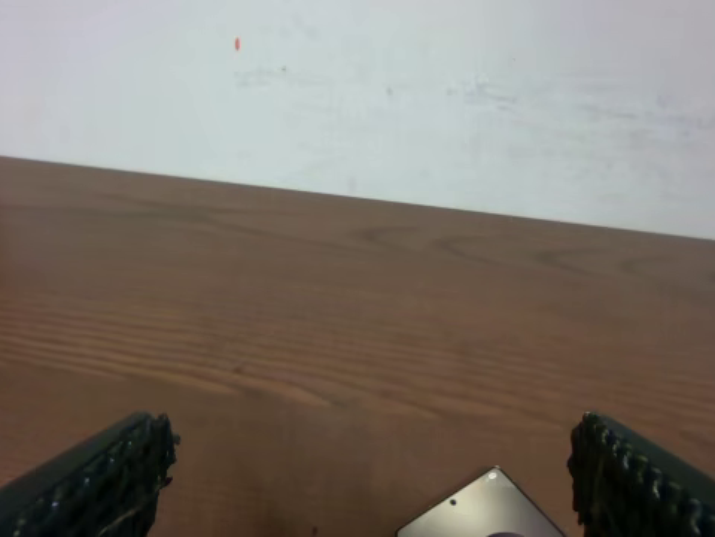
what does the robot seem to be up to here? It seems to be approaching a flat silver object, maybe to pick it up, though the exact task isn't clear.
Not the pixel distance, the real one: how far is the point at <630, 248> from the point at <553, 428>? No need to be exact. roughly 34 cm
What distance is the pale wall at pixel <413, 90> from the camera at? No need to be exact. roughly 55 cm
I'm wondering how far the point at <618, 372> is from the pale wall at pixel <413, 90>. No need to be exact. roughly 36 cm
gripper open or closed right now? The gripper is open, with its two fingers wide apart.
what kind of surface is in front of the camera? It's a brown wood-grain surface.
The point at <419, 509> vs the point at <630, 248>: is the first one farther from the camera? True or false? false
